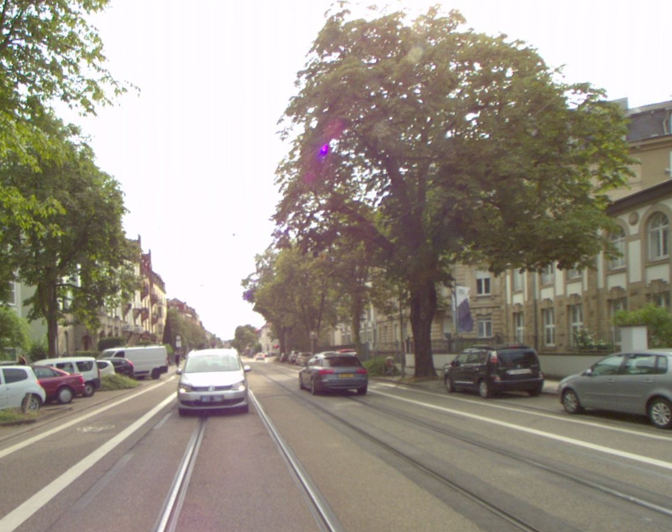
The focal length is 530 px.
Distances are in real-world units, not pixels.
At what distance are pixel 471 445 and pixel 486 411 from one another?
570 cm

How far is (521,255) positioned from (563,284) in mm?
13930

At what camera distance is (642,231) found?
2817 cm

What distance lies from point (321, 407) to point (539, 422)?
5410mm

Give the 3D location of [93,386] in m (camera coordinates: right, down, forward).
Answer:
(-9.75, 4.72, 19.45)

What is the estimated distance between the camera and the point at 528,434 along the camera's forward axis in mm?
10482

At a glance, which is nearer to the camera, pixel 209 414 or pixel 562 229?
pixel 209 414

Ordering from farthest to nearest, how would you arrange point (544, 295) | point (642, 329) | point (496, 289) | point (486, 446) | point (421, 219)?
point (496, 289) > point (544, 295) > point (421, 219) > point (642, 329) > point (486, 446)

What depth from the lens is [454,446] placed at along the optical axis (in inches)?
356

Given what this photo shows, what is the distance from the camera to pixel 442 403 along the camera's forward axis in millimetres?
16608

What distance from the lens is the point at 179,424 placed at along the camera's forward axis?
38.4 ft

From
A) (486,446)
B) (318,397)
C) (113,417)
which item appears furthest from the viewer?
(318,397)

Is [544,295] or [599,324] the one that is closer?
[599,324]

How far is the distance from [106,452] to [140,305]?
7182 cm

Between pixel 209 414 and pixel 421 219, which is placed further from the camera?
pixel 421 219

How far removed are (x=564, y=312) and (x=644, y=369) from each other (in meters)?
22.2

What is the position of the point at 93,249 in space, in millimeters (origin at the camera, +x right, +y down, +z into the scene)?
(-10658, -844, 22008)

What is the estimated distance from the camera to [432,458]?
8.04m

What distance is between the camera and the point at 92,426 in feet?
38.0

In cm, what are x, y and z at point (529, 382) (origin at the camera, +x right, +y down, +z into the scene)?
(544, 351, 1678)

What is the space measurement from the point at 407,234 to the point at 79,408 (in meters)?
15.3

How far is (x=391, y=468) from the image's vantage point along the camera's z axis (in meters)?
7.27

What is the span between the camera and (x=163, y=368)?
3375 centimetres
